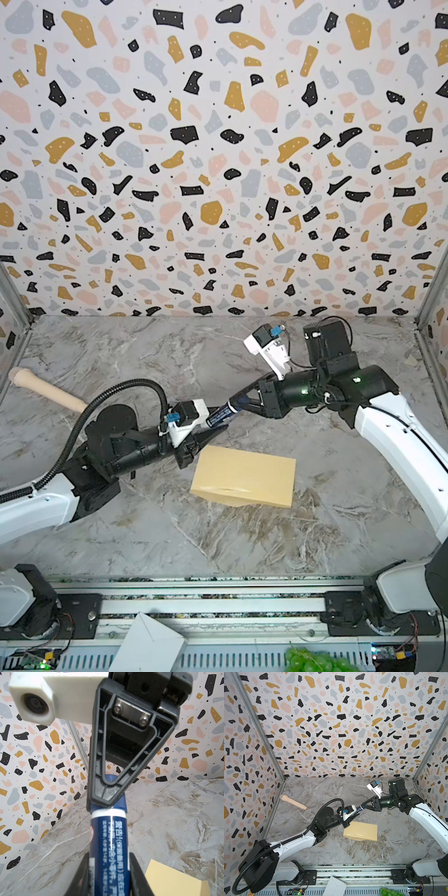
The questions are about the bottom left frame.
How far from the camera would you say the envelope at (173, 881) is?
The envelope at (173, 881) sits about 10.5 in away.

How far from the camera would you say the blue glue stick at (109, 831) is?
The blue glue stick at (109, 831) sits about 2.8 in away.

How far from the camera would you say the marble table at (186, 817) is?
The marble table at (186, 817) sits about 15.6 in away.

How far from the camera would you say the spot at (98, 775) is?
The spot at (98, 775) sits about 3.3 in away.

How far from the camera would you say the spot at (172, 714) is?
The spot at (172, 714) sits about 3.9 in away.

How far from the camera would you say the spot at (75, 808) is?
The spot at (75, 808) sits about 25.6 in away.

